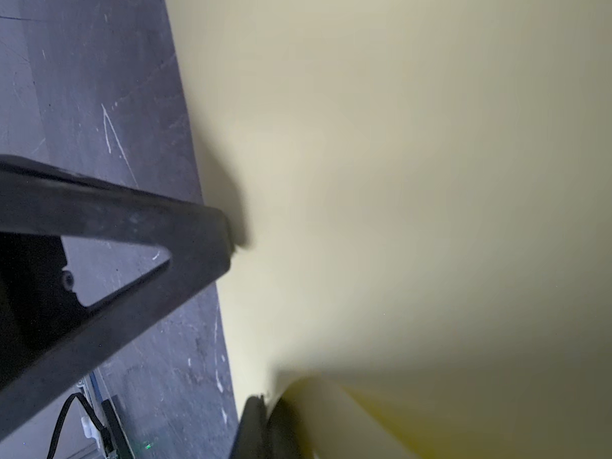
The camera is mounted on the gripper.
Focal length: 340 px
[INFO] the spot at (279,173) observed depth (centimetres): 8
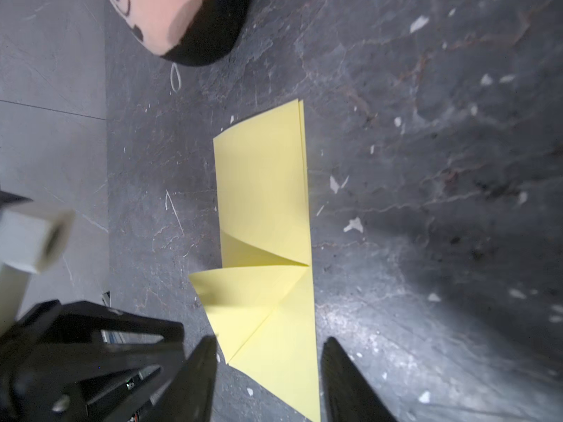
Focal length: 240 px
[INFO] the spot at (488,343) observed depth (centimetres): 10
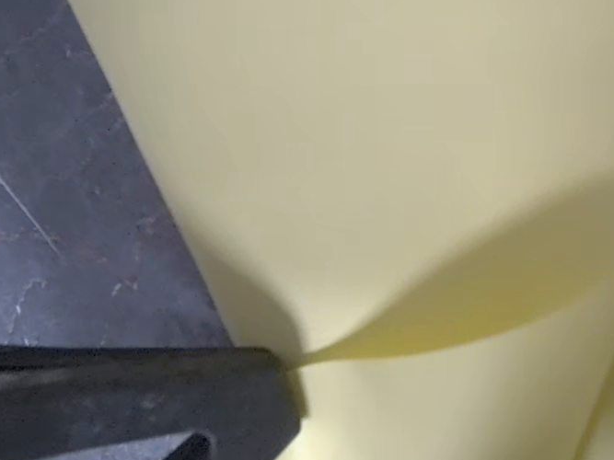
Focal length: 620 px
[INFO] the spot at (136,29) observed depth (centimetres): 13
